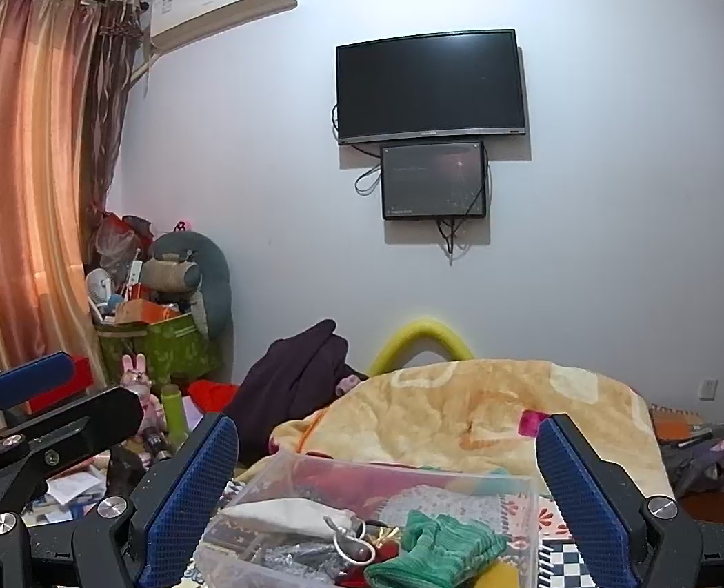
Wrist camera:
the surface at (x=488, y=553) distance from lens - 10.1 inches
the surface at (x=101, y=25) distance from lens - 65.7 inches
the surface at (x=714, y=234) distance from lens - 49.8 inches
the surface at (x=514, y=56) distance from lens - 53.4 inches
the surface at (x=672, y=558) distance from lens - 2.1 inches
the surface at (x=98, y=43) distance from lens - 66.7 inches
